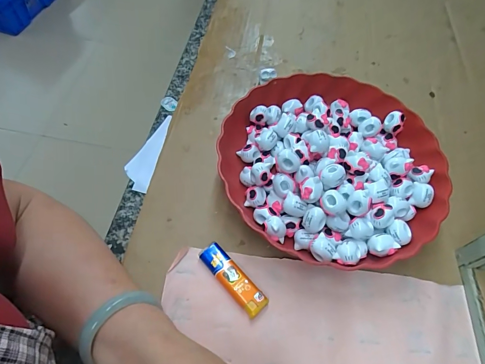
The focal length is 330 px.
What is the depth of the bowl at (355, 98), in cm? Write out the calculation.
Edge pixels: (218, 170), (448, 170)
Physical size ≈ 26.0 cm
Size in the image = 448 - 218 = 230 px
Distance = focal length · physical size / size in the image = 330 · 26.0 / 230 = 37.3 cm
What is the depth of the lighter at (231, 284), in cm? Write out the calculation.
Edge pixels: (206, 247), (261, 311)
Physical size ≈ 8.1 cm
Size in the image = √((261 - 206)² + (311 - 247)²) = 84 px
Distance = focal length · physical size / size in the image = 330 · 8.1 / 84 = 31.8 cm
